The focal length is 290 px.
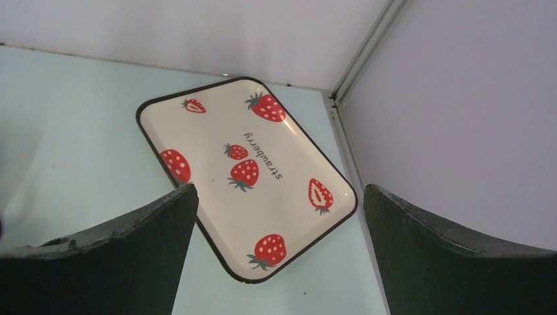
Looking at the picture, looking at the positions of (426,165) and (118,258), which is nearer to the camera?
(118,258)

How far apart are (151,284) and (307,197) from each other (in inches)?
15.95

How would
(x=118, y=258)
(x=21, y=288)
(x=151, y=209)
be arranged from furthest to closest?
(x=151, y=209) > (x=118, y=258) > (x=21, y=288)

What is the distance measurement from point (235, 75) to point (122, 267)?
0.589m

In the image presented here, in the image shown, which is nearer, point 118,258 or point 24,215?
point 118,258

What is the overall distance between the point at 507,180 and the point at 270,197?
1.052 feet

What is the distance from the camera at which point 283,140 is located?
21.61 inches

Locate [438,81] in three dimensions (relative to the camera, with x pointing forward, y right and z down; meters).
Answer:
(0.439, 0.249, -0.118)

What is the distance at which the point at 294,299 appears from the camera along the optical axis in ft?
1.290

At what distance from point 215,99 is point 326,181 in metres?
0.264

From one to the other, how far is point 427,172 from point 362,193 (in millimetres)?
141

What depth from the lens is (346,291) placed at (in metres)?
0.421

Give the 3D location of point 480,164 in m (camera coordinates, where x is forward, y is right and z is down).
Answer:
(0.372, 0.267, 0.009)

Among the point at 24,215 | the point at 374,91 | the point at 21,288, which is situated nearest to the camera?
the point at 21,288

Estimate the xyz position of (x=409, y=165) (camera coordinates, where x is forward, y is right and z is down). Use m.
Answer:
(0.491, 0.226, 0.014)

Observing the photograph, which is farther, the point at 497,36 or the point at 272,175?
the point at 272,175

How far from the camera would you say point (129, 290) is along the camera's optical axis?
0.276 ft

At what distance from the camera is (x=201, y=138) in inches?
19.55

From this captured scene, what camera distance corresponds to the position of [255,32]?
0.548 meters

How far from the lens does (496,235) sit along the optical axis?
349 mm

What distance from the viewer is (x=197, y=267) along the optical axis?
1.245ft

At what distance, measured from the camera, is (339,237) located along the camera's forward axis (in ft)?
1.539

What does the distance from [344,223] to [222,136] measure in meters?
0.261
